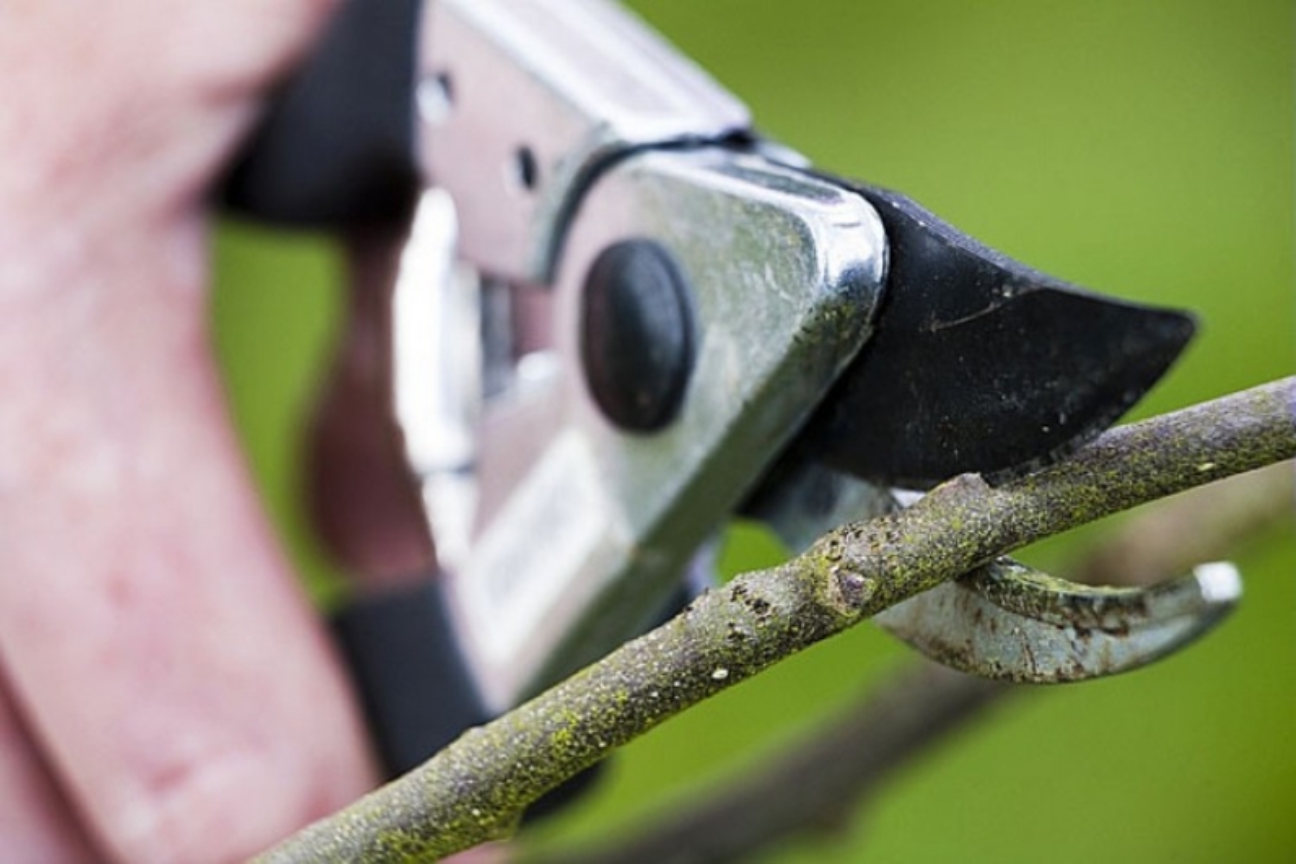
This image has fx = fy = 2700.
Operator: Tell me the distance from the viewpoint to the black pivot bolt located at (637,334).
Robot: Around 299 mm.
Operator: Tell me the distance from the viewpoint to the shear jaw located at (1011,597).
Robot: Around 252 mm.
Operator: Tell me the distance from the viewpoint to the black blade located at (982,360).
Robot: Around 255 mm.
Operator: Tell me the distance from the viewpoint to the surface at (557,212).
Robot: Around 323 mm.
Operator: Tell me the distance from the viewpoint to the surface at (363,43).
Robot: Around 359 mm.
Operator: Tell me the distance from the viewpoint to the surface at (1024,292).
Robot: Around 248 mm.
